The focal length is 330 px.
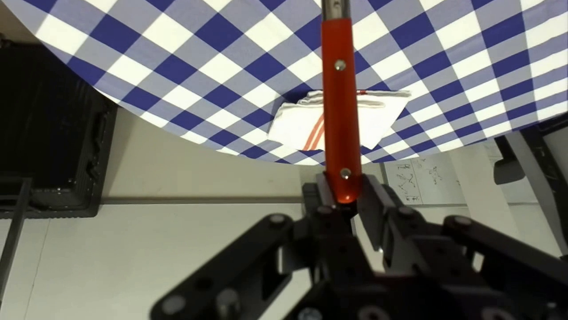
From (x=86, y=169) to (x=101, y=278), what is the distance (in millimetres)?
370

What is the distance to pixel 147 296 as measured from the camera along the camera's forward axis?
1093mm

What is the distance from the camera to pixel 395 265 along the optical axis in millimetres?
122

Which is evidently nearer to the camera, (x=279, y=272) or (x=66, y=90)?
(x=279, y=272)

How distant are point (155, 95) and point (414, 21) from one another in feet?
1.18

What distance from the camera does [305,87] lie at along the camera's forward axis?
1.568ft

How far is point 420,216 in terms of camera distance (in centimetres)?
12.7

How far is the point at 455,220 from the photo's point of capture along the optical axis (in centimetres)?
12.1

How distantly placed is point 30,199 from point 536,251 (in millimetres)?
1238

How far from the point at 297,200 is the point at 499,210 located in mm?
942

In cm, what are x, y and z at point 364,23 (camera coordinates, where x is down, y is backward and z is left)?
(-16.0, -38.3, -9.5)

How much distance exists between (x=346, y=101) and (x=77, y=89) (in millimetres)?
1186

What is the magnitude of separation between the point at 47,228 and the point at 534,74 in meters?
1.40

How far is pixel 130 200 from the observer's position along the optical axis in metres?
1.25

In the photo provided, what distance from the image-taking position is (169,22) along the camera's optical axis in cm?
36.4

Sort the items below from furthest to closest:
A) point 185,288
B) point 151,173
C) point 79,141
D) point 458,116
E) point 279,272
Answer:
point 151,173, point 79,141, point 458,116, point 279,272, point 185,288

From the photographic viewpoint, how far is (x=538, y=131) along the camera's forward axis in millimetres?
926

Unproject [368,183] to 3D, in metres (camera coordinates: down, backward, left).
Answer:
(0.011, -0.158, -0.041)

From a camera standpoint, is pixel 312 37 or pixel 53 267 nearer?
pixel 312 37

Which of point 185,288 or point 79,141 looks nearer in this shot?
point 185,288

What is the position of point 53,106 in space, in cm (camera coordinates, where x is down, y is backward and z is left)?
(-17.3, -105.0, 74.2)

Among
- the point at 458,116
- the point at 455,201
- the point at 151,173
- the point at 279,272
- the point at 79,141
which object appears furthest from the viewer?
the point at 455,201

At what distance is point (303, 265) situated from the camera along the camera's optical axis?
4.84 inches
